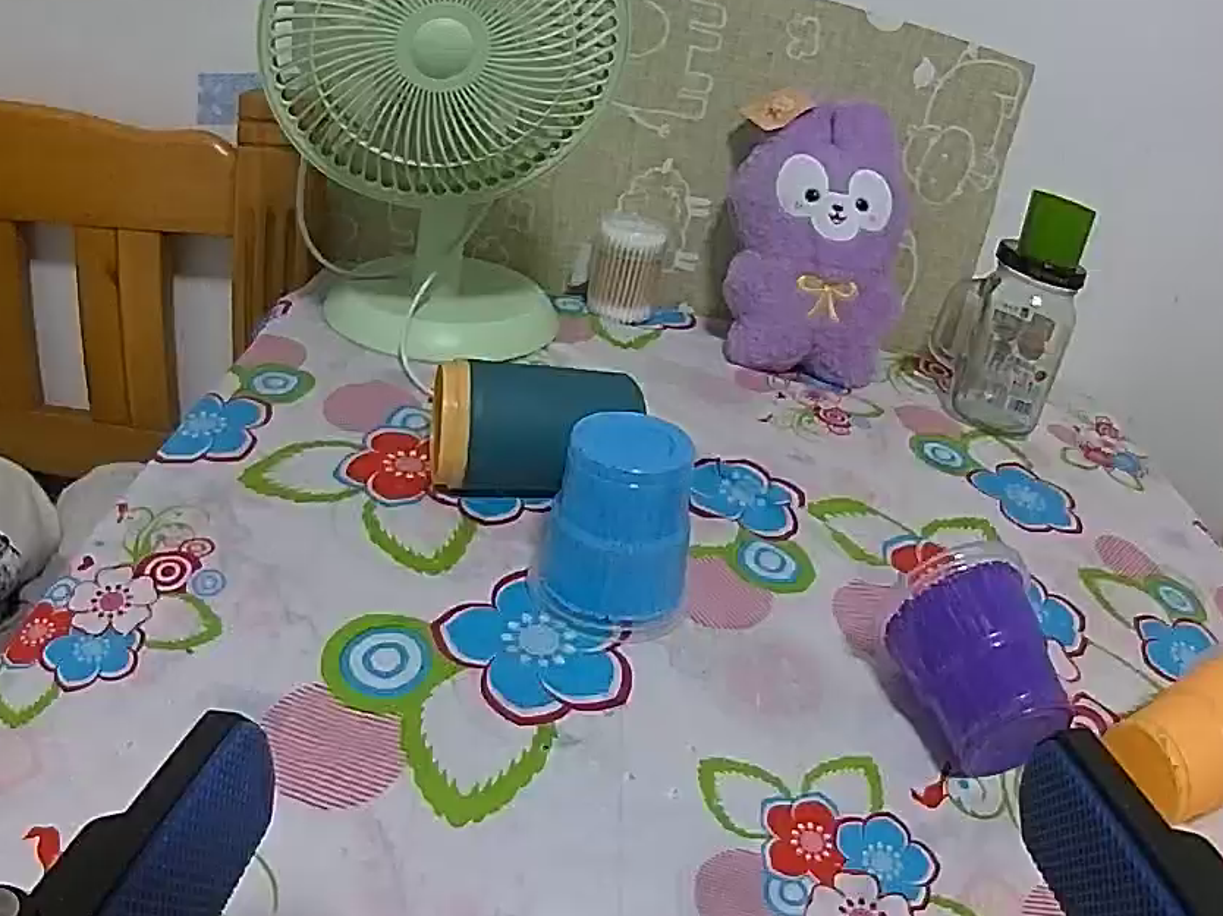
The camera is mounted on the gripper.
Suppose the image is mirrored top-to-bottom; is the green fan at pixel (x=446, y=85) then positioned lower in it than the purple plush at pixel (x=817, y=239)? yes
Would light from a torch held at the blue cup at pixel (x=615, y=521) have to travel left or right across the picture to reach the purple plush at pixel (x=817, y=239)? right
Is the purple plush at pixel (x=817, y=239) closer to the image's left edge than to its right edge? no
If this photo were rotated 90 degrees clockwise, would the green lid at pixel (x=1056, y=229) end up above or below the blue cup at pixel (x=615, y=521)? below
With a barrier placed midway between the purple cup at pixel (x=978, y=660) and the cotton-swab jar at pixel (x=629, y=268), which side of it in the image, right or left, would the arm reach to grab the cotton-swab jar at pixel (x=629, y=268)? left
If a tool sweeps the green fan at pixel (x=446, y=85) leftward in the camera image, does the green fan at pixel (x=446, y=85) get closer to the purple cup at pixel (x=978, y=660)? no
